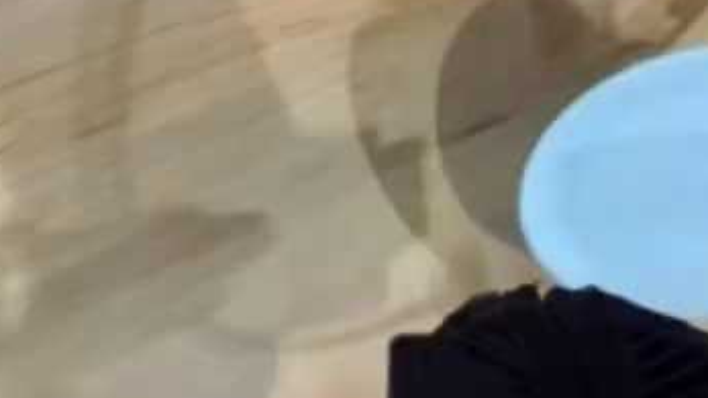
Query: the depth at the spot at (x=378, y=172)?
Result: 0.278 meters
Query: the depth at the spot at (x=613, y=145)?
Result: 0.225 meters
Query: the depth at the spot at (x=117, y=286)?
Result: 0.243 meters
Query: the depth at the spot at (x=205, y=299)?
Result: 0.258 meters
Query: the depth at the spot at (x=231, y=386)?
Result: 0.272 meters
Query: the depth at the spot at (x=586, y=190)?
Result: 0.238 meters
